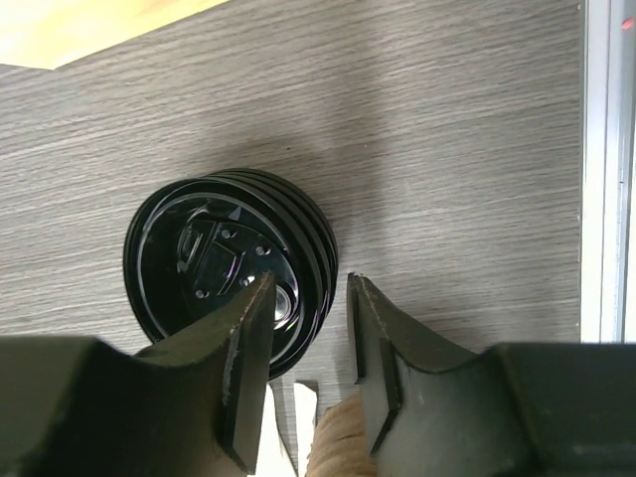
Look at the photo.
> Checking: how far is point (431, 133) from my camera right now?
0.182 m or so.
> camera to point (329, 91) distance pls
I'd estimate 0.183 m.
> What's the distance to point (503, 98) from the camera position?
Roughly 0.173 m from the viewpoint.
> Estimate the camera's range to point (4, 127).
Somewhere near 0.212 m.
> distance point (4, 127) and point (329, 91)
About 0.181 m.
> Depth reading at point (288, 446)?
Maybe 0.242 m.
